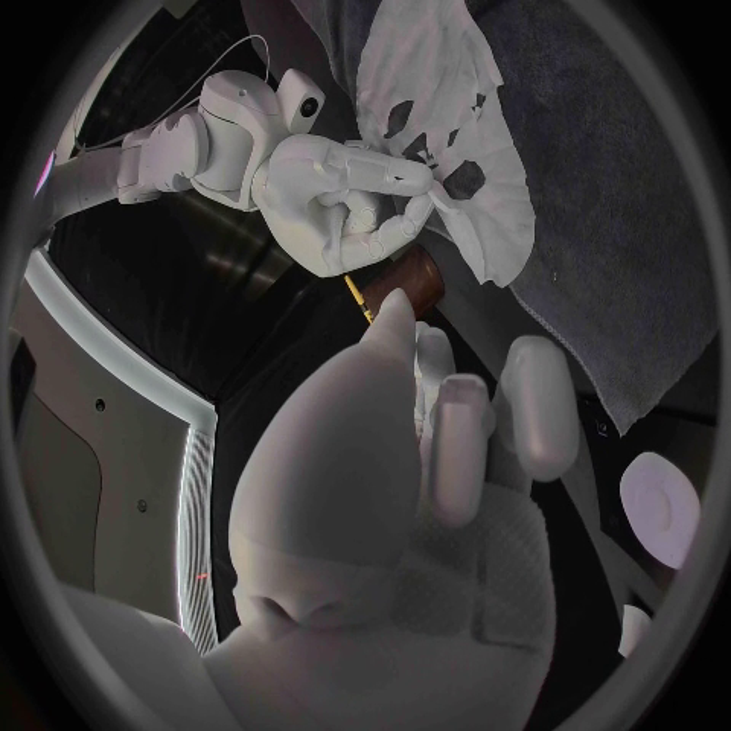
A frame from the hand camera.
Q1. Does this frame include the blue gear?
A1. no

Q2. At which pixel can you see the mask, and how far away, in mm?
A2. <457, 153>, 106 millimetres

